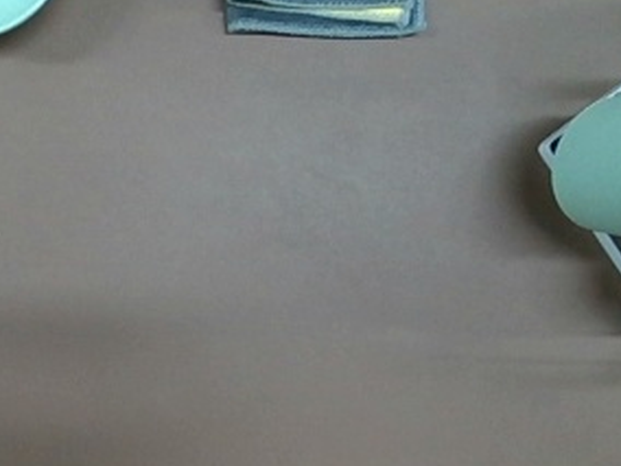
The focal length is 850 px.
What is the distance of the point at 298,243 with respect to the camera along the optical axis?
55.9cm

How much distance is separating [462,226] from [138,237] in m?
0.209

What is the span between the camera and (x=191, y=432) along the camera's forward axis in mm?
549

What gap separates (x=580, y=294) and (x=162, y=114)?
11.62 inches

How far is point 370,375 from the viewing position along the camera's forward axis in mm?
567

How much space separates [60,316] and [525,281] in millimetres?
305

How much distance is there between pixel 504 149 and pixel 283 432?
0.231 meters

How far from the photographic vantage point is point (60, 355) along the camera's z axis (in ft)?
1.758

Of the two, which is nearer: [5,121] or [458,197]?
[5,121]

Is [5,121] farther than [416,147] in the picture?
No

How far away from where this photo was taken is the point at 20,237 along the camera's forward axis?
20.95 inches

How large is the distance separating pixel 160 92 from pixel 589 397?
1.131 feet

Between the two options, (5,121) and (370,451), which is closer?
(5,121)

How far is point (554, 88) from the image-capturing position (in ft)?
1.913

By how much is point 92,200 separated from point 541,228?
0.290 meters

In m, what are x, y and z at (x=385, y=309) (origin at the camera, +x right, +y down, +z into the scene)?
(0.048, 0.051, 0.568)

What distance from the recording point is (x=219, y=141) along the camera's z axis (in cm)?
55.2

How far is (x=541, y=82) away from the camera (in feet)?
1.909

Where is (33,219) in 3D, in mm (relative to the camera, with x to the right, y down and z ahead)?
(-179, -9, 534)

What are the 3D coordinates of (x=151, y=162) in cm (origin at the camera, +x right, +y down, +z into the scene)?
(-10.2, -4.5, 54.5)

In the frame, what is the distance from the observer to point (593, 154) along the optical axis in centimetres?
49.5
